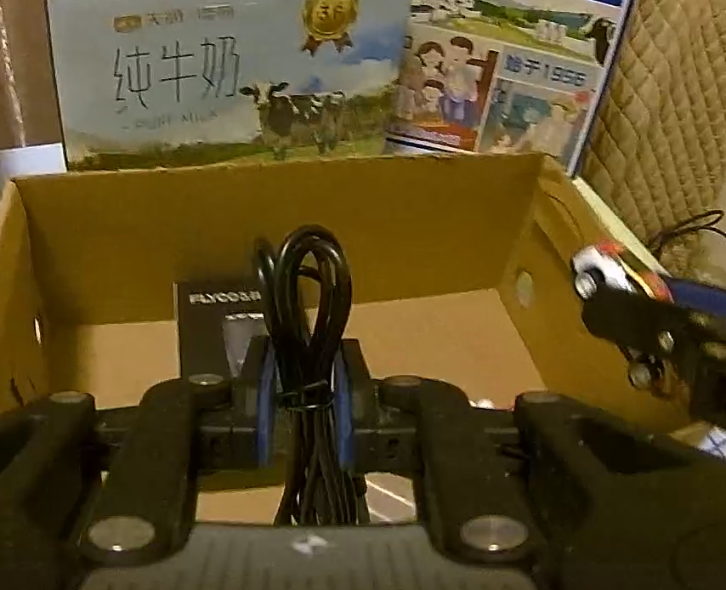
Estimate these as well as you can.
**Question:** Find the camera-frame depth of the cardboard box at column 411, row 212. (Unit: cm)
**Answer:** It's 39.5cm away.

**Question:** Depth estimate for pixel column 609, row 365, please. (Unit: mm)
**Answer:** That's 352mm.

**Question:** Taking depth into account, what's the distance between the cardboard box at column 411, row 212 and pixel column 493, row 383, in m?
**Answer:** About 0.129m apart.

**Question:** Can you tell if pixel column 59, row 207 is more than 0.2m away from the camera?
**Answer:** Yes.

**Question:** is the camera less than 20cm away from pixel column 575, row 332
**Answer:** No.

